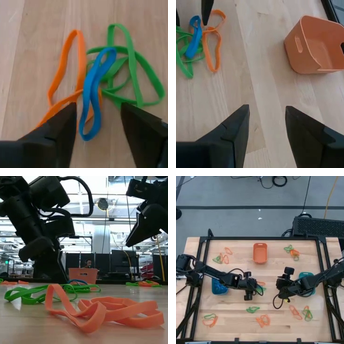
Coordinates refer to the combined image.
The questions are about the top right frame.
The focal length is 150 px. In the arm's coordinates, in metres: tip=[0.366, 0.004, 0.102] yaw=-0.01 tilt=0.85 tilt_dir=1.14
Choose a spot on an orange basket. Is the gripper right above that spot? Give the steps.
Orange basket: pixel (321, 44)
Where the gripper would land: (226, 127)
Error right in the image: about 0.221 m
Error up in the image: about 0.208 m
Image right, in the arm's axes = (cos(yaw), sin(yaw)) = (cos(-0.01), sin(-0.01)) = (1.000, -0.010)
Image up, in the arm's axes = (-sin(yaw), cos(yaw)) = (0.010, 1.000)
Move = error right * image right + error up * image up = 0.221 * (1.000, -0.010) + 0.208 * (0.010, 1.000) = (0.223, 0.206) m
Target = tip + move = (0.366, 0.004) + (0.223, 0.206) = (0.589, 0.210) m
Distance to move = sqrt(0.223^2 + 0.206^2) = 0.304 m
Lined up (within 0.02 m)? 0.304 >= 0.02, so no
